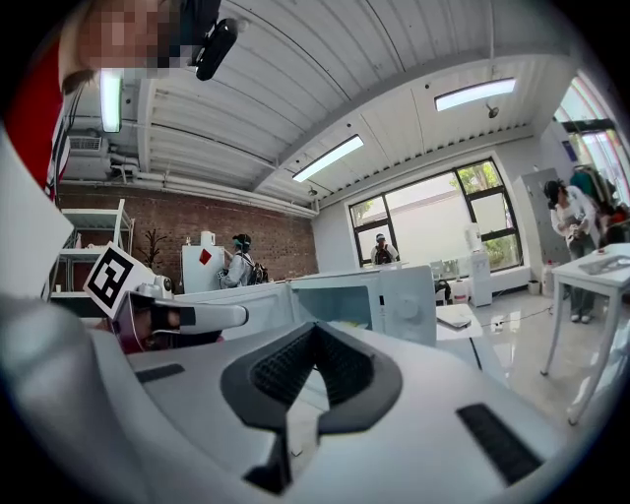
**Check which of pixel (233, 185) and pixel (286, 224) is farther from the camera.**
pixel (286, 224)

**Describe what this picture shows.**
A fisheye view past a dark two-fingered gripper shows a bright room with a white appliance with its door open, several people, white tables, shelves and large windows.

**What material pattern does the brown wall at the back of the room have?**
Brick

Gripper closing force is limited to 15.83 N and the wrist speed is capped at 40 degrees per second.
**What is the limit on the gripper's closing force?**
The gripper's closing force is limited to 15.83 N.

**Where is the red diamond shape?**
On a white box-shaped object

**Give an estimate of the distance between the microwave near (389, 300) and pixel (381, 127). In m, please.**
2.37

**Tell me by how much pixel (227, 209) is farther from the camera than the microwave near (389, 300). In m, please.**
2.11

